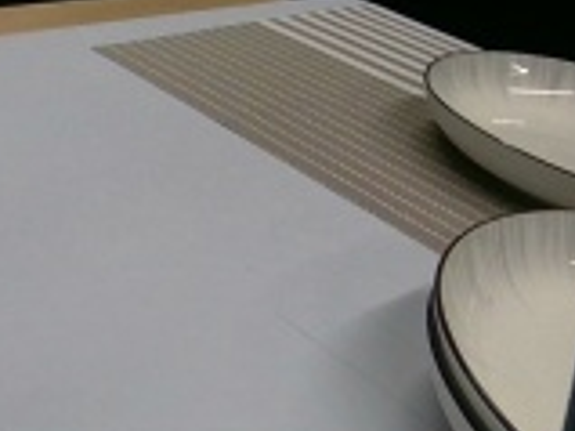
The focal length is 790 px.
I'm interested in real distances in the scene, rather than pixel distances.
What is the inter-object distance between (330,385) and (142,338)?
0.063 metres

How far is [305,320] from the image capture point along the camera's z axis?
289 millimetres

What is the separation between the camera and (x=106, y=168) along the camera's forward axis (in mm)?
348

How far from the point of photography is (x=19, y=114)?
0.374 meters

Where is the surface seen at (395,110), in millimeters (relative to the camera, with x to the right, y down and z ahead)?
(59, -60, 486)

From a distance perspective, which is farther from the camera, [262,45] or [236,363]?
[262,45]

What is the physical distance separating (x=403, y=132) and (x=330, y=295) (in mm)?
179

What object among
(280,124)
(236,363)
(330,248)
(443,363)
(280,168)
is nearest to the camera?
(443,363)

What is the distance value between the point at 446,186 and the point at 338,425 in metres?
0.195

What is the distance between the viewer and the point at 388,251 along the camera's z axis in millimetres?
347

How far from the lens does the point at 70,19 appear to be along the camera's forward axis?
52.2 cm

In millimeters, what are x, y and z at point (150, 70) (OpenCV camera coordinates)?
(-81, -84, 459)

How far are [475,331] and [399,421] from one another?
0.133ft

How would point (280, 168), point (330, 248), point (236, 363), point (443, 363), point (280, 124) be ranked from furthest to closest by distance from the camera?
point (280, 124)
point (280, 168)
point (330, 248)
point (236, 363)
point (443, 363)

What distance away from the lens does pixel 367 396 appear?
0.262 meters

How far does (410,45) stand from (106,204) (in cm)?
34.5

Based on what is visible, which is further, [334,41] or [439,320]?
[334,41]

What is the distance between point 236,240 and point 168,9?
32.5 centimetres

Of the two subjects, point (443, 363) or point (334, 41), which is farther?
point (334, 41)

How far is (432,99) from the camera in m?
0.437

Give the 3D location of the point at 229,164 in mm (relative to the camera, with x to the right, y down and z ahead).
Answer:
(-29, -24, 381)

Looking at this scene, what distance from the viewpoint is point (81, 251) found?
0.948 feet

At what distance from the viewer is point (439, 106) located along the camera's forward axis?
17.03 inches
